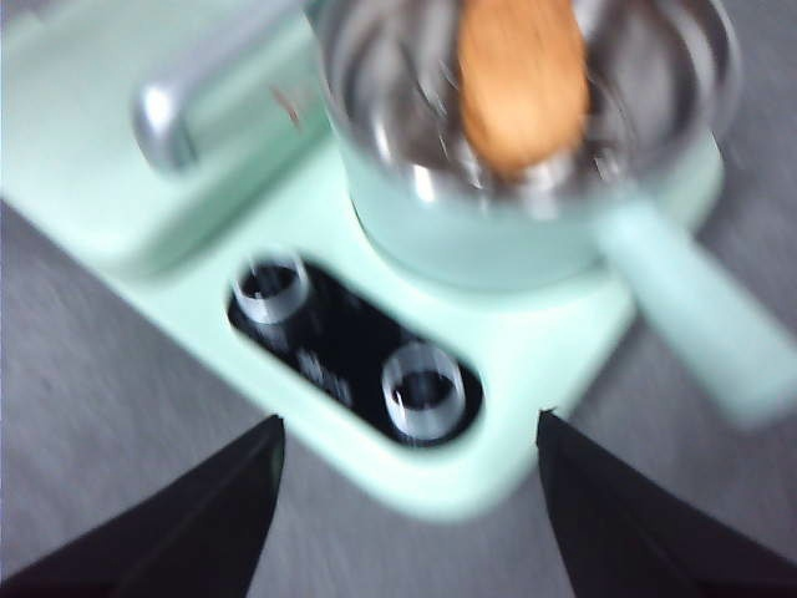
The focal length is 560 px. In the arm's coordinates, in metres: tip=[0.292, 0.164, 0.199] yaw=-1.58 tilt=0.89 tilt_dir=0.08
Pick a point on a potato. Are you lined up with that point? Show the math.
Potato: at (524, 76)
Spot straight below the gripper: (436, 515)
Offset right in the picture ≈ 0.039 m
Offset up in the picture ≈ 0.142 m
Picture right, in the arm's axes = (cos(yaw), sin(yaw)) = (cos(-1.58), sin(-1.58)) = (-0.009, -1.000)
Picture up, in the arm's axes = (-sin(yaw), cos(yaw)) = (1.000, -0.009)
Move = offset right × picture right + offset up × picture up = 0.039 × (-0.009, -1.000) + 0.142 × (1.000, -0.009) = (0.142, -0.040) m
Target = tip + move = (0.292, 0.164) + (0.142, -0.040) = (0.434, 0.124) m
Distance to move = √(0.142² + (-0.040)²) = 0.148 m
Lined up (within 0.02 m)? 0.148 ≥ 0.02, so no
